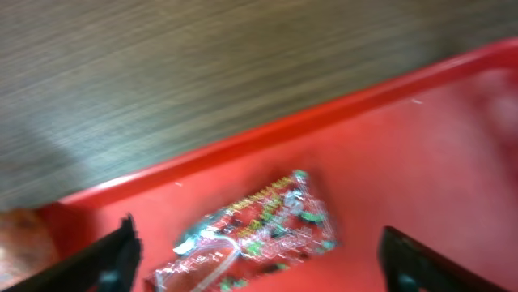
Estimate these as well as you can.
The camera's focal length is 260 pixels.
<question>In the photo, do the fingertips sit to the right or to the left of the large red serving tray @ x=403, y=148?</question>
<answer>Left</answer>
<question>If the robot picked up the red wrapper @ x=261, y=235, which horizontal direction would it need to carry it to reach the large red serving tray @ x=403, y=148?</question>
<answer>Right</answer>
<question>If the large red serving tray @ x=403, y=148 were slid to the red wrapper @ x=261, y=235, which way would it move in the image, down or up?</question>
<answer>Down</answer>
